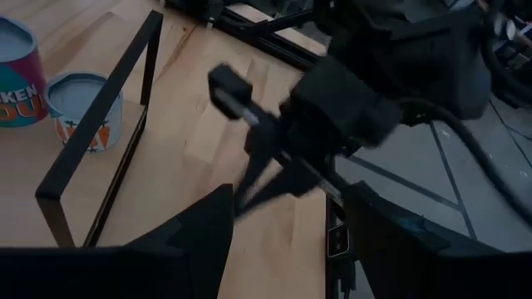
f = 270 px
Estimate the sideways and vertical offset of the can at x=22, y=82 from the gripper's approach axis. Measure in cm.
It's 23.8 centimetres left and 3.2 centimetres up in the gripper's frame.
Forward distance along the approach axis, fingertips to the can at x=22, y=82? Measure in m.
0.156 metres more.
